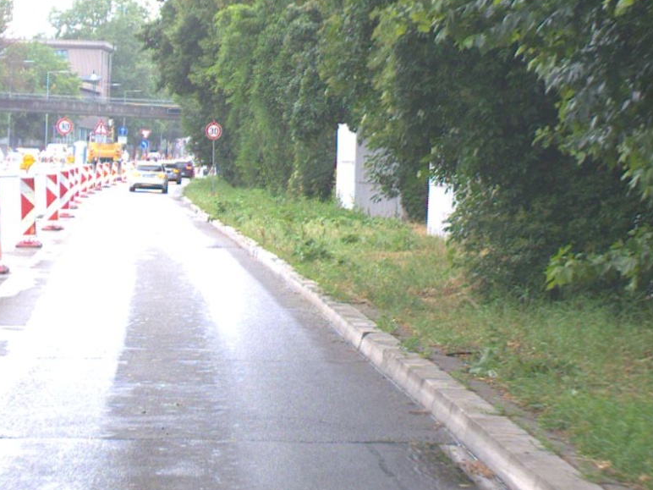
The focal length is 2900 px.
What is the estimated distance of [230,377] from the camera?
67.8 feet

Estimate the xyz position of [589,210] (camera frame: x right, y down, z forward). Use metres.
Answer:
(2.42, -0.32, 26.64)

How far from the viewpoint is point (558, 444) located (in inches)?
569

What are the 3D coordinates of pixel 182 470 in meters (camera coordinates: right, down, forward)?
(-0.73, 1.12, 14.58)

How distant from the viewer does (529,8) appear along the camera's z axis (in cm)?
2308

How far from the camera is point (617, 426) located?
14831mm

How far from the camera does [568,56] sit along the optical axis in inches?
917

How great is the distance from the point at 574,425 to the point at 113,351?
8.22 meters

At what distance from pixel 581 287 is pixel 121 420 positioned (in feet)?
32.2

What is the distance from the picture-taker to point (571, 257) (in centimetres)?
2654

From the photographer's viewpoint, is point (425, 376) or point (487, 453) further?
point (425, 376)

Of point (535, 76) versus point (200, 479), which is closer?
point (200, 479)

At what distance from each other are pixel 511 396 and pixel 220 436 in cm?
238

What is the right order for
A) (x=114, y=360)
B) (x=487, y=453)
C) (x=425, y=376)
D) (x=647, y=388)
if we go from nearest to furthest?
(x=487, y=453) → (x=647, y=388) → (x=425, y=376) → (x=114, y=360)

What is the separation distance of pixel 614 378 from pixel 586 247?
5.56 m

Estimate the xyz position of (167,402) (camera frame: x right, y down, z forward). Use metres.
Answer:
(-1.02, 1.01, 18.64)

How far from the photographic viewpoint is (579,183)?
26.8 metres

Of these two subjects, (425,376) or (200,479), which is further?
(425,376)

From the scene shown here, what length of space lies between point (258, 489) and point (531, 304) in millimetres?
11715

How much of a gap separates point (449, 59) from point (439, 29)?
1.26 feet

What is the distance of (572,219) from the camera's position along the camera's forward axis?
26565 millimetres

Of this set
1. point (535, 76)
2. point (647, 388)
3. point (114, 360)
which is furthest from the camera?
point (535, 76)

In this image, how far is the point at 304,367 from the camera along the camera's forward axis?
70.8 feet
